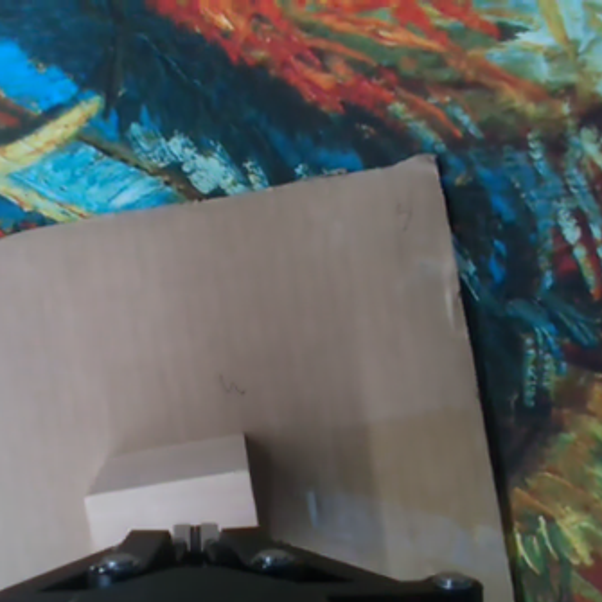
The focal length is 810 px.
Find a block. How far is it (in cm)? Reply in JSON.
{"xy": [178, 484], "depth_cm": 28.9}
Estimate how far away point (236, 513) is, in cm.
29.1
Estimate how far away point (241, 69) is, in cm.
34.1
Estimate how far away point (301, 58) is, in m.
0.341
